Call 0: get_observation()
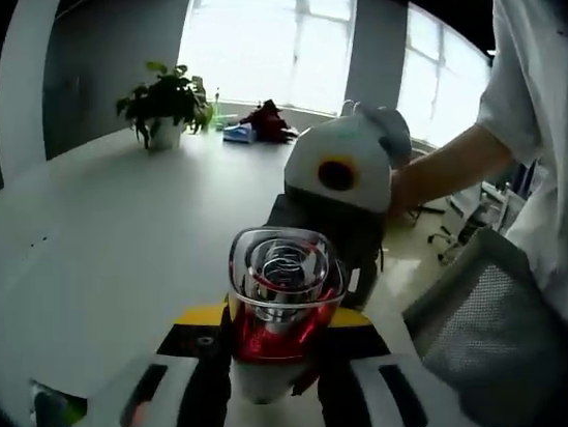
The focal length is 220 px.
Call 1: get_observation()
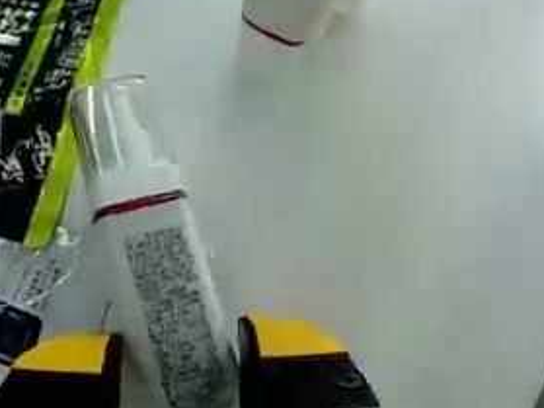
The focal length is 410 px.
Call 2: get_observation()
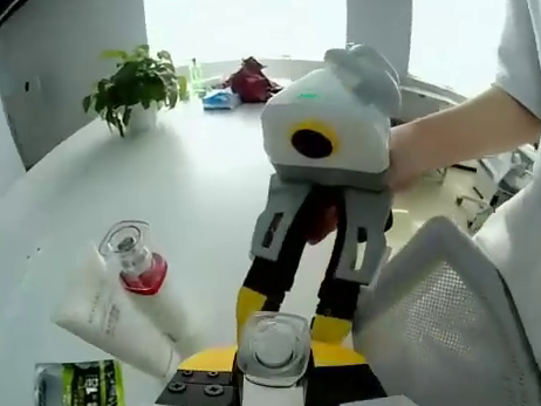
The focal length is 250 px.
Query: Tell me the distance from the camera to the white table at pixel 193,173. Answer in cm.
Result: about 55.6 centimetres
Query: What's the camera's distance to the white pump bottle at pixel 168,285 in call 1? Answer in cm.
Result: about 10.9 centimetres
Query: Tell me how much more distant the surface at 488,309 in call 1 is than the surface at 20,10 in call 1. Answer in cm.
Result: about 3.2 centimetres
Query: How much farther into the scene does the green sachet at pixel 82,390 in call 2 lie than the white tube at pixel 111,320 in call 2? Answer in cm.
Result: about 4.0 centimetres
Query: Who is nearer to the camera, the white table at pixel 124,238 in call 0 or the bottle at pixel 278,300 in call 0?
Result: the bottle
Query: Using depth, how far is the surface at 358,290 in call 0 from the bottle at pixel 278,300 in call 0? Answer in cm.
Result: about 8.5 centimetres
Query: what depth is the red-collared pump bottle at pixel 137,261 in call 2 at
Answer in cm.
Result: about 16.3 centimetres
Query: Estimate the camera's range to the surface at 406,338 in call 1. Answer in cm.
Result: about 15.4 centimetres
